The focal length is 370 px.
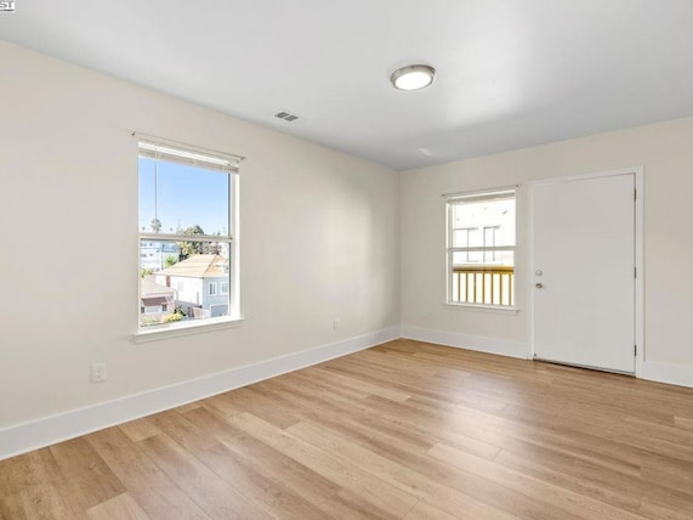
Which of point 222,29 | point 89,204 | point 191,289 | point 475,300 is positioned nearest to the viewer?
point 222,29

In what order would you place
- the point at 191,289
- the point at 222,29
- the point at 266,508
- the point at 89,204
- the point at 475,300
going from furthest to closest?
the point at 475,300, the point at 191,289, the point at 89,204, the point at 222,29, the point at 266,508

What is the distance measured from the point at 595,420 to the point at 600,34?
8.40 ft

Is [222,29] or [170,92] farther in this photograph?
[170,92]

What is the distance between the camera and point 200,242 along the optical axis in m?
3.14

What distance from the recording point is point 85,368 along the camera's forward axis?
95.6 inches

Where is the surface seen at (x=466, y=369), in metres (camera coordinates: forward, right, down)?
(3.94, 1.27, 1.16)

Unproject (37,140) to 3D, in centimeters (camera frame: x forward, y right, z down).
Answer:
(223, -197, -76)

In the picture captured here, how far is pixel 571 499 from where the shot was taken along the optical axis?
1846 mm

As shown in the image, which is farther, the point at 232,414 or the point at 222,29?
the point at 232,414

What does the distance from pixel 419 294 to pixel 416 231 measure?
0.92 m

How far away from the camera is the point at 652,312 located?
12.1 feet

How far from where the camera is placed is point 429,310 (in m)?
5.25

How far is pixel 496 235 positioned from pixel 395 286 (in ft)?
5.11

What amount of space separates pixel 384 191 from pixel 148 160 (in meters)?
3.21

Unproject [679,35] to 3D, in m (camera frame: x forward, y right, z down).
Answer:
(2.22, 1.92, -1.30)

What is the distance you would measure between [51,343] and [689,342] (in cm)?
524

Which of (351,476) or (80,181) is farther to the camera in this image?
(80,181)

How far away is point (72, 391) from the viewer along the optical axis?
2.36 metres

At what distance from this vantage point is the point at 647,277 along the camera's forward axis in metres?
3.73

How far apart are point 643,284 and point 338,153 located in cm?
347

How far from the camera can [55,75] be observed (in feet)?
7.57

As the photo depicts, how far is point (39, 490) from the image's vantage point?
1816 millimetres
